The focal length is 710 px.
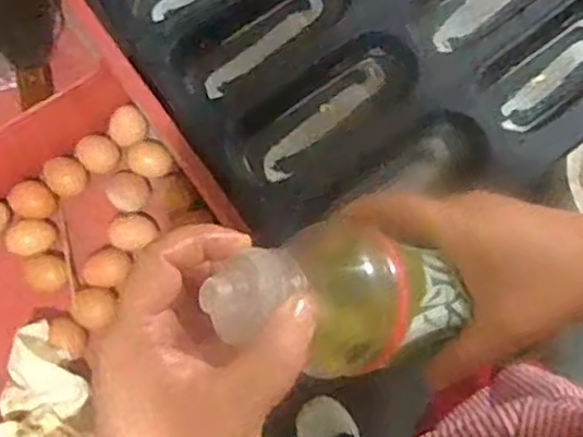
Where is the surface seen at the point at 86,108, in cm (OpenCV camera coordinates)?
(-23.3, -12.9, 82.5)

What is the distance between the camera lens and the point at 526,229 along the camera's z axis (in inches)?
13.70

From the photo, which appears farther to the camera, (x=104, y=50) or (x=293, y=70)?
(x=104, y=50)

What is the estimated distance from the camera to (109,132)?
827 mm

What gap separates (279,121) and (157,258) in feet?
1.175

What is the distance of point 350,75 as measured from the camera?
64.8 cm

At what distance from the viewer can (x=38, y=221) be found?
2.682 ft

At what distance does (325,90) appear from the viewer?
647mm

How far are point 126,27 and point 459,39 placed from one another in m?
0.315

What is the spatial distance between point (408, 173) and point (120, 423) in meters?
0.401

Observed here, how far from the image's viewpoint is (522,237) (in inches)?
13.62

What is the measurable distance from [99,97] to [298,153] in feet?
0.984

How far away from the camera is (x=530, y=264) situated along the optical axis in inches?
13.44

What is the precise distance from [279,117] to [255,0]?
115 millimetres

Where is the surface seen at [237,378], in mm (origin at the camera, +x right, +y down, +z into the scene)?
(-20, 59, 288)

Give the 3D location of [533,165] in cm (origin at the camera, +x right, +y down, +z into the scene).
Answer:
(20.6, -4.6, 59.1)

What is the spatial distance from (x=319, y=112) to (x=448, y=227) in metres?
0.313

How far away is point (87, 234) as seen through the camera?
0.814 meters

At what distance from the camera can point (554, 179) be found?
117.8 centimetres
